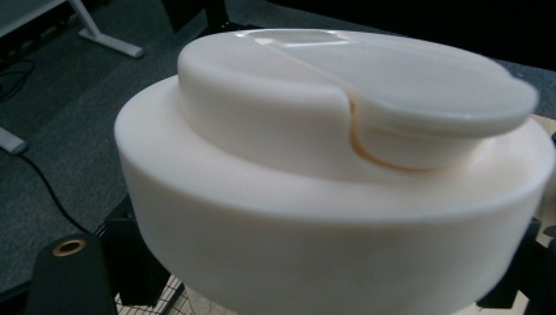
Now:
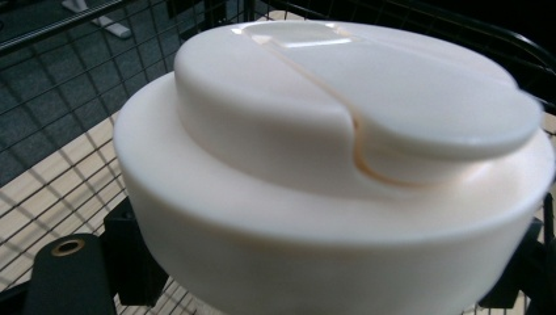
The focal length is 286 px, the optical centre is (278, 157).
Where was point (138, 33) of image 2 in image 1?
[150, 51]
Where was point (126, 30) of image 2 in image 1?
[140, 50]
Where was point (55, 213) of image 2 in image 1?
hidden
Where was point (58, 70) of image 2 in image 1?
[88, 98]
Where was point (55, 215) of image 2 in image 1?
hidden
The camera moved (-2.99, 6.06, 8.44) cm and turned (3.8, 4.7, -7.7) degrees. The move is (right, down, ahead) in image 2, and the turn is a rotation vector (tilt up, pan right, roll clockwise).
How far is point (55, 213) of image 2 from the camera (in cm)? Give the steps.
Same point in image 1: hidden, so can't triangulate
Estimated depth ≈ 22.5 cm
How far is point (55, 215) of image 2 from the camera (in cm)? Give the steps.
Same point in image 1: hidden, so can't triangulate
Estimated depth ≈ 22.4 cm
